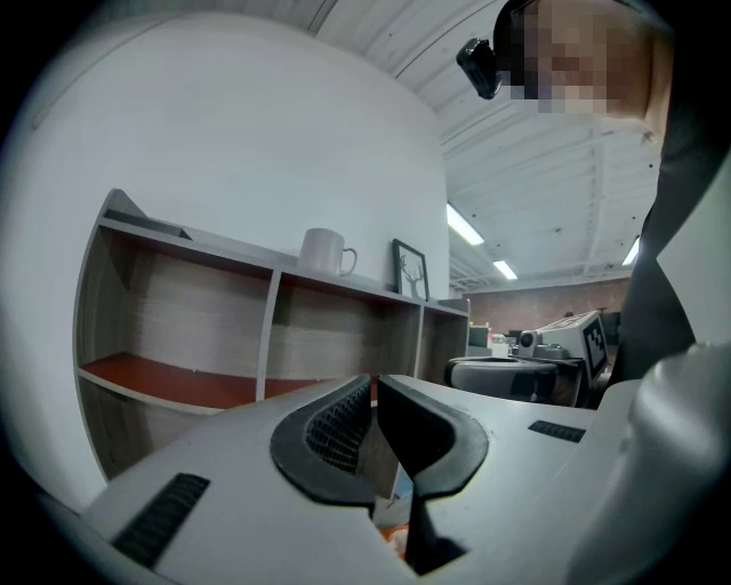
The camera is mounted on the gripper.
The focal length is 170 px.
Q: Is the surface at (337, 354) nearer the camera than the surface at (459, 317) is?
A: Yes
Q: Does the surface at (459, 209) fall at a range of less than 100 cm from the camera?
A: No
Q: Tell me how far into the scene the surface at (509, 262) sits, measured from the camera. I need it in centimeters.
A: The surface at (509, 262) sits about 333.0 cm away.
Q: The surface at (332, 202) or the surface at (436, 352): which one is farther away from the camera?
A: That's the surface at (436, 352).
Q: Give me the depth of the surface at (272, 232). I need it in centimeters.
A: About 33.5 cm from the camera.
